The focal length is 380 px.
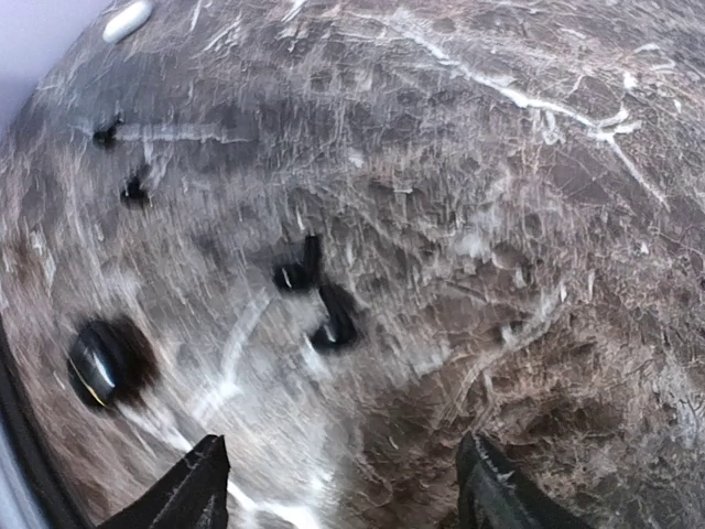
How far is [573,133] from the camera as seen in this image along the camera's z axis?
0.148 meters

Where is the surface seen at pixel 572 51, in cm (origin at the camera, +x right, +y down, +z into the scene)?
(13.0, -12.1, 16.2)

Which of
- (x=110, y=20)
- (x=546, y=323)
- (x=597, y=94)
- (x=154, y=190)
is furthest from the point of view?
(x=110, y=20)

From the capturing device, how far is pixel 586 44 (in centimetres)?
16.1

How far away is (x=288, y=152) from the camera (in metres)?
0.192

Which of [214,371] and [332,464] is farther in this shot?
[214,371]

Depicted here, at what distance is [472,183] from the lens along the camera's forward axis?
15.6 centimetres

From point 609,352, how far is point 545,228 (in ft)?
0.186

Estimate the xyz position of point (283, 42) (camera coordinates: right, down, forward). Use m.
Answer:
(-0.041, -0.155, 0.230)

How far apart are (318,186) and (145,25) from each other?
353 millimetres

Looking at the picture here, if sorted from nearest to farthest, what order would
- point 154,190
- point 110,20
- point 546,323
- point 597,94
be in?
point 546,323
point 597,94
point 154,190
point 110,20

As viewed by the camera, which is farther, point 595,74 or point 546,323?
point 595,74

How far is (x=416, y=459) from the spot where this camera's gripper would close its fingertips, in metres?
0.048

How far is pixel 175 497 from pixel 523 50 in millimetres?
244

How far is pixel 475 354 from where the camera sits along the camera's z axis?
134 mm

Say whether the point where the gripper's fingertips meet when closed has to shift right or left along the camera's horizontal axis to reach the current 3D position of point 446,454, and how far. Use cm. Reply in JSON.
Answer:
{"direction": "right", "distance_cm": 3.8}

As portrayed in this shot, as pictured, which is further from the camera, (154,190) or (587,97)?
(154,190)

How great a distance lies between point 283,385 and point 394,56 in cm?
18.5

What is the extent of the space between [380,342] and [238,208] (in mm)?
101

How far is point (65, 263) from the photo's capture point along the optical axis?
0.229 metres

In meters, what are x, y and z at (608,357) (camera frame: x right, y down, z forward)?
(0.102, 0.035, 0.116)

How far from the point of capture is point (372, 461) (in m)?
0.131

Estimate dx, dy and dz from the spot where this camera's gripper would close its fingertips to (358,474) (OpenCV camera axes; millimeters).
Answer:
(6, 29, 38)

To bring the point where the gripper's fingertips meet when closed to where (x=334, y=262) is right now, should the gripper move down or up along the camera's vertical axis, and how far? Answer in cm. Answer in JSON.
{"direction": "up", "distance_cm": 5.3}

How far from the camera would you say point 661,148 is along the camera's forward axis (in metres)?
0.132

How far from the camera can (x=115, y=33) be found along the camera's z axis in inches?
12.94

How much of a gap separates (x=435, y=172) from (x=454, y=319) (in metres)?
0.066
